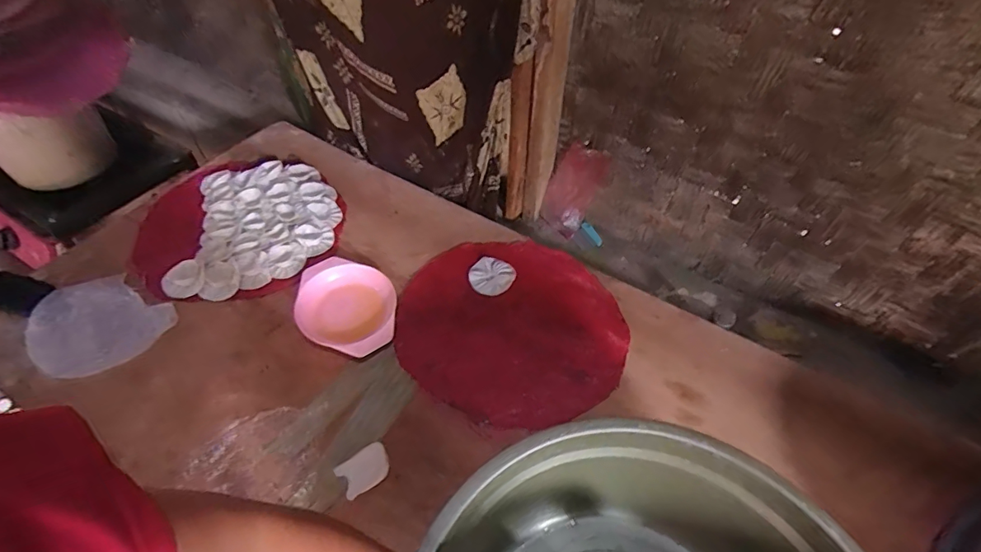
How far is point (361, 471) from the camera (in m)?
0.617
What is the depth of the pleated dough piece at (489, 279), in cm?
82.8
